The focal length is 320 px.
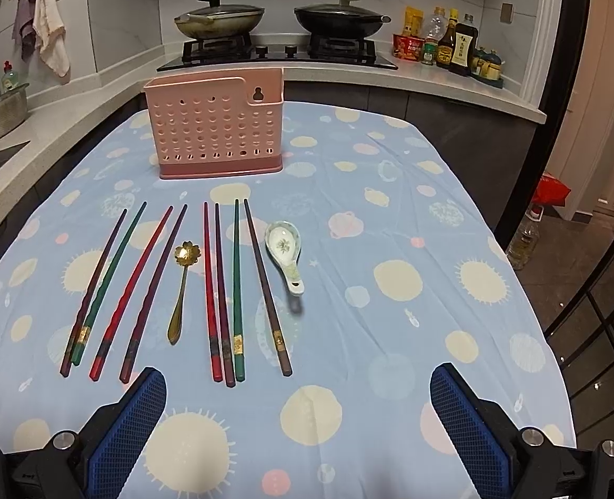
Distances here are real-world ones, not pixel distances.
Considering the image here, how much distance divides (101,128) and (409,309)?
29.72 inches

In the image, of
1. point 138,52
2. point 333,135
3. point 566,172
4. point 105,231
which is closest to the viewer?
point 105,231

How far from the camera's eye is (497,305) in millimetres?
302

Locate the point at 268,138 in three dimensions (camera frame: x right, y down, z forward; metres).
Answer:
(-0.052, -0.154, 0.429)

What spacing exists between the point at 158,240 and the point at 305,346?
8.15 inches

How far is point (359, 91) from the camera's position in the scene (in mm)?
850

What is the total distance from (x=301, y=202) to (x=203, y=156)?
0.16m

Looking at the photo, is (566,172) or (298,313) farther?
(566,172)

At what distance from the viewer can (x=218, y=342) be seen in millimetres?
252

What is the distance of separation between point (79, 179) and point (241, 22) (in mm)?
789

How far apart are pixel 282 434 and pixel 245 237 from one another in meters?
0.21

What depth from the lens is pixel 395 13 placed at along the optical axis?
43.75 inches

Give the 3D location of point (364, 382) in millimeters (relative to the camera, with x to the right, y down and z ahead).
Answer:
(45, 102, 234)

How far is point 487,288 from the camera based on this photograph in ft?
1.04

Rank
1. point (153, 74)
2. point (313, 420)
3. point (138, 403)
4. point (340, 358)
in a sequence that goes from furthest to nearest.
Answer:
1. point (153, 74)
2. point (340, 358)
3. point (313, 420)
4. point (138, 403)

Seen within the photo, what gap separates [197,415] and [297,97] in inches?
33.84

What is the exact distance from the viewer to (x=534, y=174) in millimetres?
1017

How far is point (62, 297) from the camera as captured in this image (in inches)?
10.75

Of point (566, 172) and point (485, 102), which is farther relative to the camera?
point (566, 172)

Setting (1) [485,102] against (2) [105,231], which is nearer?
(2) [105,231]

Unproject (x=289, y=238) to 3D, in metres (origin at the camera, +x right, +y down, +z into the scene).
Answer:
(-0.018, -0.012, 0.347)

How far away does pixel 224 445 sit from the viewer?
0.624 feet

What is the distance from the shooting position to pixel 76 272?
0.30 meters
